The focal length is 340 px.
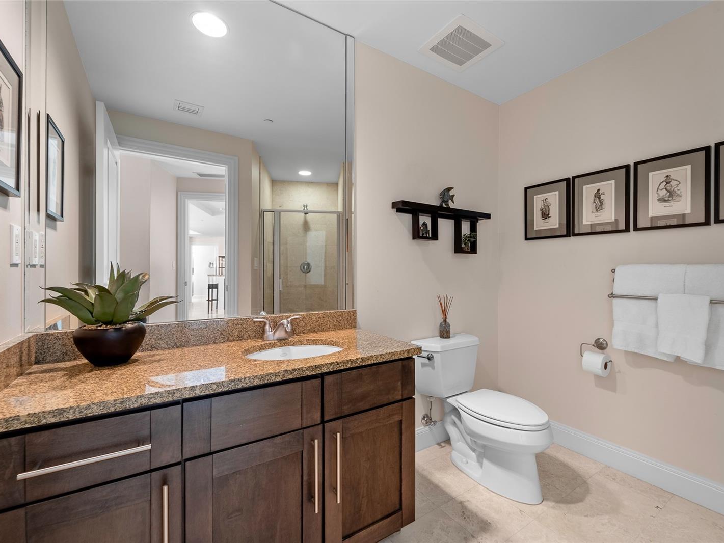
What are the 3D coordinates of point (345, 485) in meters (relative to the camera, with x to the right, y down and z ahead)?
(-0.06, 0.78, 1.27)

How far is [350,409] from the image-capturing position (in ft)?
4.19

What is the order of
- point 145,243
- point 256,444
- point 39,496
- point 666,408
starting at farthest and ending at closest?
point 666,408 → point 145,243 → point 256,444 → point 39,496

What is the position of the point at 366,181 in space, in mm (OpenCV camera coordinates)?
(31, -542, 2063)

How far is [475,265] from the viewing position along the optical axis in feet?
8.41

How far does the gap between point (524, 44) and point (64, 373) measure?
2654 millimetres

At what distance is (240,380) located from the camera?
1.06m

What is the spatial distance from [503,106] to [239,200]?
7.24 feet

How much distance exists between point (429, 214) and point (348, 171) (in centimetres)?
61

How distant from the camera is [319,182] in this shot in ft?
6.39

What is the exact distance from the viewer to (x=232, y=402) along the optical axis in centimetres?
106

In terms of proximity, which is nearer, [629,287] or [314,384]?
[314,384]

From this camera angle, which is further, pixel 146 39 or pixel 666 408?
pixel 666 408

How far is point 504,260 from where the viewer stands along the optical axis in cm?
267

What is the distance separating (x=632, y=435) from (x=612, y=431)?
4.2 inches

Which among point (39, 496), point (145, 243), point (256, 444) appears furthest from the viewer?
point (145, 243)

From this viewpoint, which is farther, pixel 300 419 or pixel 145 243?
pixel 145 243

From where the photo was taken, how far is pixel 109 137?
1405 millimetres

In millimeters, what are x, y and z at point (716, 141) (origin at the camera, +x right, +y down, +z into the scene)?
(1768, -651, 1633)

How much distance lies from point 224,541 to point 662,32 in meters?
3.05

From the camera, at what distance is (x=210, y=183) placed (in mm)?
1595

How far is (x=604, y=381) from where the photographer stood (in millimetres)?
2059

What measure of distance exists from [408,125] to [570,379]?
6.52 ft
